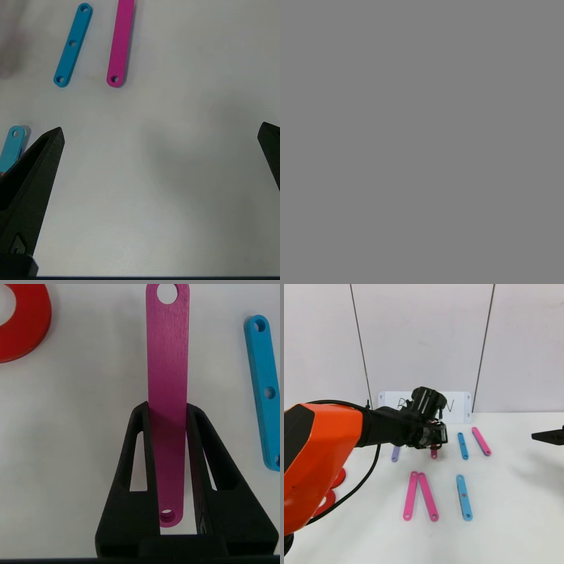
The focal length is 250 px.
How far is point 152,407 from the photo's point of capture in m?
0.118

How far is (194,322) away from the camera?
7.04 inches

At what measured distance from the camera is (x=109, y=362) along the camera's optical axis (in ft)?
0.534

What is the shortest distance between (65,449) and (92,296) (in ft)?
0.329

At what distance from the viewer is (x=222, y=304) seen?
18.5 cm

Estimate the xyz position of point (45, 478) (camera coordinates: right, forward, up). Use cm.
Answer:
(-5.6, 14.9, -3.2)

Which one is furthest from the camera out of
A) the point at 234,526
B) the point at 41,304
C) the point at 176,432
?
the point at 41,304

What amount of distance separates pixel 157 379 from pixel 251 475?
0.373 feet

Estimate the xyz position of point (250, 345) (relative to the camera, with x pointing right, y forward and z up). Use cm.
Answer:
(8.1, 17.9, 5.8)

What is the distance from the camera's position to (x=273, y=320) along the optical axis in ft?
0.637

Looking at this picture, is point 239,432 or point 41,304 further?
point 239,432

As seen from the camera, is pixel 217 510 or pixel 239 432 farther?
pixel 239 432

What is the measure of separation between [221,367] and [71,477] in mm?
127

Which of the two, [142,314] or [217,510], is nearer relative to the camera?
[217,510]

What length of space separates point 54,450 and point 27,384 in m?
0.043

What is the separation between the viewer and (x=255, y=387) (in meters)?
0.180

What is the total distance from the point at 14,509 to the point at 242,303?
21.2 cm

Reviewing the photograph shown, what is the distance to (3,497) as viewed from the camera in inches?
5.66

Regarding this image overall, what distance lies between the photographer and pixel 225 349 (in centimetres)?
18.3

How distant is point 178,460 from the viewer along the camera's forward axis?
0.408 ft

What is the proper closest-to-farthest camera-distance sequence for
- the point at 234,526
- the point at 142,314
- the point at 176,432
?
the point at 234,526
the point at 176,432
the point at 142,314

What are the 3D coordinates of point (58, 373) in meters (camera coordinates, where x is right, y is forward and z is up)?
(-0.050, 0.155, 0.031)

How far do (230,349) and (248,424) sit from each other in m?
0.057
